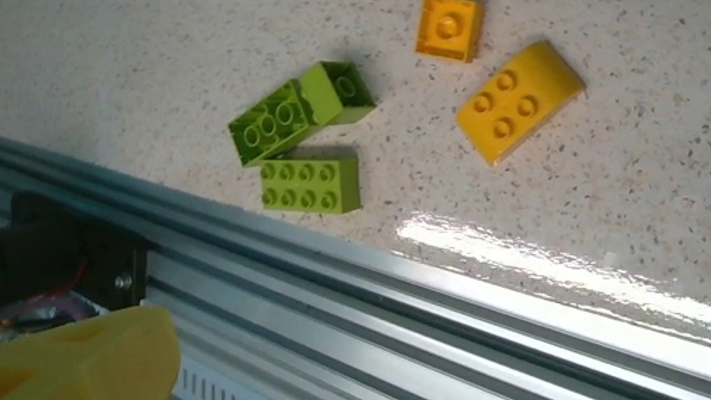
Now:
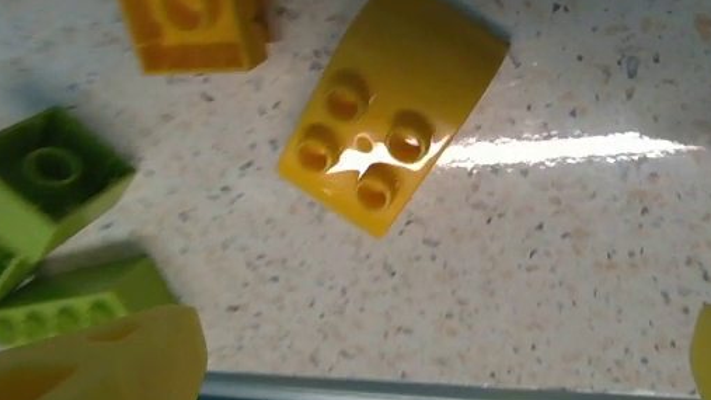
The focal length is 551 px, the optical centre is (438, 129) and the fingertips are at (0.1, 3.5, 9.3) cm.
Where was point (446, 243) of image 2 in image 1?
[523, 186]
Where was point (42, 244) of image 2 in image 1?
[332, 117]
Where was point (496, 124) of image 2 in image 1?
[568, 125]
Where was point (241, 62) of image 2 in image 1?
[463, 58]
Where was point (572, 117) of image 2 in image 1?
[606, 130]
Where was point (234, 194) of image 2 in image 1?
[421, 132]
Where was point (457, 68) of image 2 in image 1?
[559, 85]
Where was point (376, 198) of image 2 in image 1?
[501, 133]
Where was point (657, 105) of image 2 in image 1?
[648, 133]
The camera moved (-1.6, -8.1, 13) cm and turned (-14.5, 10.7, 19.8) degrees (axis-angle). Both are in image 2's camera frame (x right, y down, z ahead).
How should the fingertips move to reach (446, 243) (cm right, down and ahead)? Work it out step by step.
Same point in image 1: (523, 186)
Lens distortion: small
With the camera's turn undone = (523, 186) rotated by (14.5, -10.7, -19.8) degrees = (411, 34)
Shift in y = 34 - 243 = -209 px
Pixels from centre = 34 - 129 = -95 px
Depth = (focal length · move down - pixels from centre · move ahead) / shift = (551 · (-8.1) - (-95) · 13) / (-209) = (-4463.1 - (-1235)) / (-209) = -3228.1 / (-209) = 15.4 cm
Right of the camera = (x - centre x) · depth / focal length = (446 - 438) · 15.4 / 551 = 0.2 cm
Down from the camera = (y - centre y) · depth / focal length = (243 - 129) · 15.4 / 551 = 3.2 cm
Offset = (right, down, depth) - fingertips = (0.2, 3.2, 15.4) - (0.1, 3.5, 9.3) = (0.1, -0.3, 6.1) cm
Would closing now pinch that exact spot? no
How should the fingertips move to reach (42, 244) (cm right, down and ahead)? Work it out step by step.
Same point in image 1: (332, 117)
Lens distortion: small
With the camera's turn undone = (332, 117) rotated by (14.5, -10.7, -19.8) degrees = (194, 31)
Shift in y = 31 - 244 = -213 px
Pixels from centre = 31 - 129 = -98 px
Depth = (focal length · move down - pixels from centre · move ahead) / shift = (551 · (-8.1) - (-98) · 13) / (-213) = (-4463.1 - (-1274)) / (-213) = -3189.1 / (-213) = 15.0 cm
Right of the camera = (x - centre x) · depth / focal length = (42 - 438) · 15.0 / 551 = -10.8 cm
Down from the camera = (y - centre y) · depth / focal length = (244 - 129) · 15.0 / 551 = 3.1 cm
Offset = (right, down, depth) - fingertips = (-10.8, 3.1, 15.0) - (0.1, 3.5, 9.3) = (-10.9, -0.4, 5.7) cm
Would closing now pinch that exact spot? no
